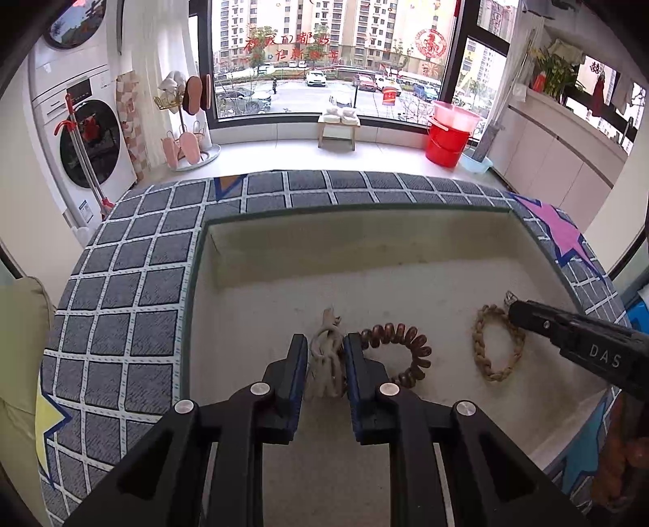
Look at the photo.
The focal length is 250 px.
does the spot at (x=351, y=196) sit closer to the lens than the spot at (x=134, y=411) does
A) No B) Yes
Answer: A
the spot at (x=329, y=170) or the spot at (x=295, y=283) nearer to camera
A) the spot at (x=295, y=283) B) the spot at (x=329, y=170)
Answer: A
How far away from the viewer does the spot at (x=161, y=248) sit?
A) 11.9 cm B) 18.1 cm
Answer: B
